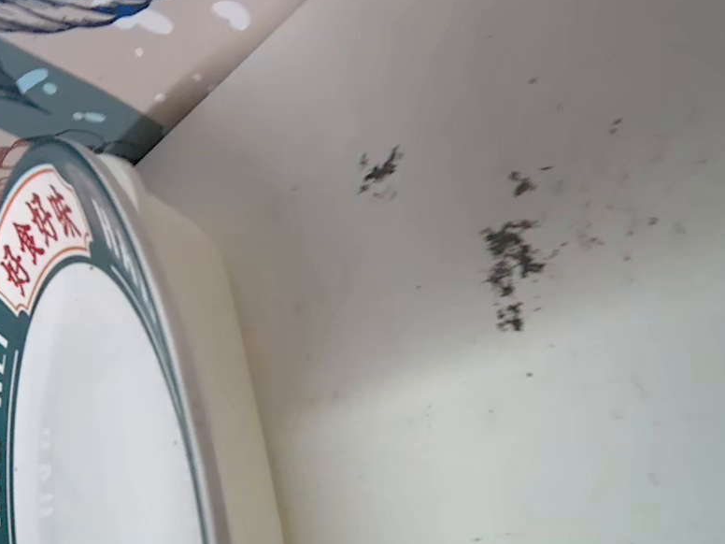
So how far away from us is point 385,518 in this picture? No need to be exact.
~300 mm
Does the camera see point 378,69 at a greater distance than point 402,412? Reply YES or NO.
YES
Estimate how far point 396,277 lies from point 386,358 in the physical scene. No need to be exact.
~39 mm
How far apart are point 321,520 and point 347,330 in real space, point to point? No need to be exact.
~92 mm
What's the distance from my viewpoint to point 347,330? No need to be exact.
~338 mm
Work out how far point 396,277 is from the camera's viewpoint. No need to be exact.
~329 mm
